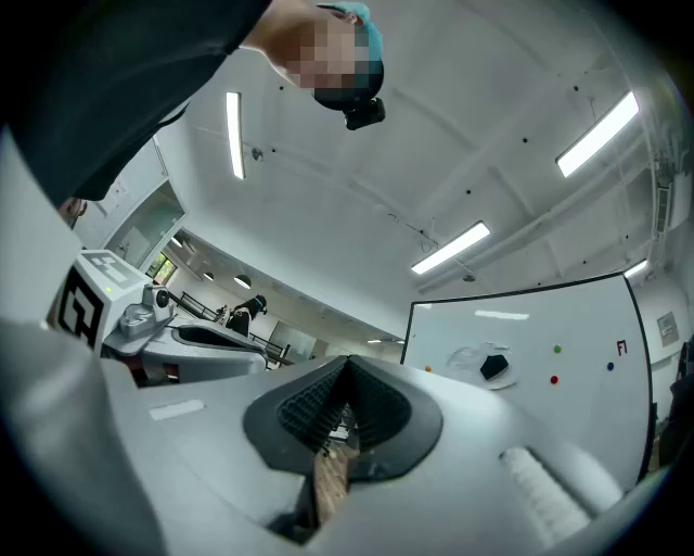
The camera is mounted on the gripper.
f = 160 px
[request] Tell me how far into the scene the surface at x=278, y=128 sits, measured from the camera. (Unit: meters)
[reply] 2.05 meters
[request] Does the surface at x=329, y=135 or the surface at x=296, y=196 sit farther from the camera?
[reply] the surface at x=296, y=196
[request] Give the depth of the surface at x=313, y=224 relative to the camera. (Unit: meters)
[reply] 3.57 meters
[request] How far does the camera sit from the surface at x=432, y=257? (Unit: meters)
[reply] 2.14 meters
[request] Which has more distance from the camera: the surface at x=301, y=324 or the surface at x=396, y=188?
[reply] the surface at x=301, y=324
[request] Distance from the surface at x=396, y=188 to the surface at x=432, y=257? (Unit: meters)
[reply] 1.23 meters
